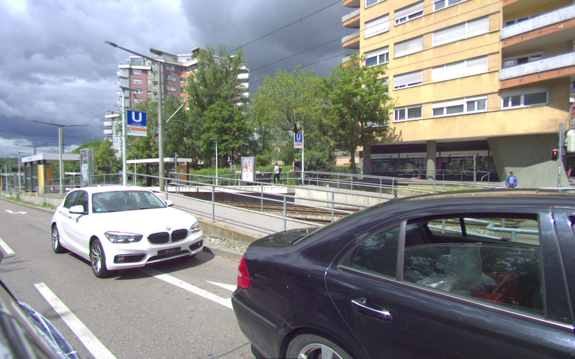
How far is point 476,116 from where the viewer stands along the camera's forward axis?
22124 millimetres

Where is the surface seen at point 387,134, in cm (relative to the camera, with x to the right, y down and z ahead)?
(946, -391, 2701)

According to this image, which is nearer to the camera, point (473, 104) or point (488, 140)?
point (473, 104)

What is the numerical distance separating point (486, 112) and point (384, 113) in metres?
7.08

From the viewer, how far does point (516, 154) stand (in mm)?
21549

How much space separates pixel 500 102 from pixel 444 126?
12.6ft

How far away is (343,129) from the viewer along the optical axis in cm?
2505

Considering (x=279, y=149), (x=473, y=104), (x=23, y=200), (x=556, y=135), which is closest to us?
(x=556, y=135)

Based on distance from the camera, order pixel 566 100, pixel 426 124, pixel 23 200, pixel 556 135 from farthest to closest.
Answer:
pixel 23 200 > pixel 426 124 > pixel 556 135 > pixel 566 100

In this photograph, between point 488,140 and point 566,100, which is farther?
point 488,140

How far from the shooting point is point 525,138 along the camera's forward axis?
2115cm

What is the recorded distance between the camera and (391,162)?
1210 inches

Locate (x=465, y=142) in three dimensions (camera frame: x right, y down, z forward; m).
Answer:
(16.00, -3.10, 26.24)

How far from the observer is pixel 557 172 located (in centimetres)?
1951

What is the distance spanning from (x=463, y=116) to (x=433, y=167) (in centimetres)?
461

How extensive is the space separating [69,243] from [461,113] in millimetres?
25491

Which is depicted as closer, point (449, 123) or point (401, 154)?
point (449, 123)

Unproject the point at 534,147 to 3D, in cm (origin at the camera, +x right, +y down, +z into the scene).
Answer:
(1750, -213, 2083)

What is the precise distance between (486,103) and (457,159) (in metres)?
6.02

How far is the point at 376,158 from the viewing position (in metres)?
31.2

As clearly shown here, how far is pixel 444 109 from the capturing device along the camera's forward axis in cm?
2380

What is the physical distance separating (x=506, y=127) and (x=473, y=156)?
204 inches

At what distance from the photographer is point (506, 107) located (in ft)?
68.7
